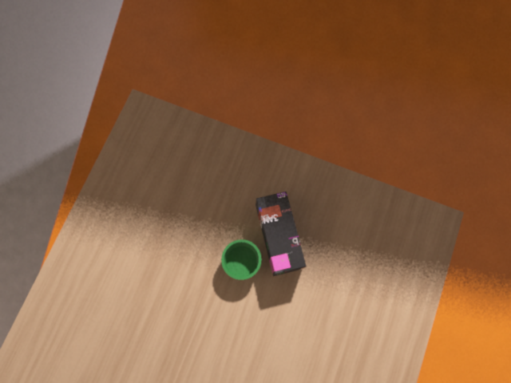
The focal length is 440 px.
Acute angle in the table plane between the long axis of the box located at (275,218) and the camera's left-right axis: 76 deg
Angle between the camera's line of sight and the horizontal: 76 deg
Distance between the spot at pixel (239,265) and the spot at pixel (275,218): 6.9 centimetres
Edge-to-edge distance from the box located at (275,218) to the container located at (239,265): 0.9 centimetres
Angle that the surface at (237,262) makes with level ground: 0 deg
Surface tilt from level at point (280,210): 0 deg
